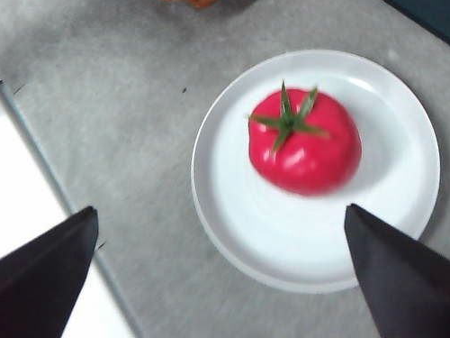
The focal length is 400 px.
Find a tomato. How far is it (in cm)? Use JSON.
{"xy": [305, 148], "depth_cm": 26.6}
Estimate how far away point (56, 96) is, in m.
0.446
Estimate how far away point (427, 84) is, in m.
0.319
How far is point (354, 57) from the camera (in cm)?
32.8
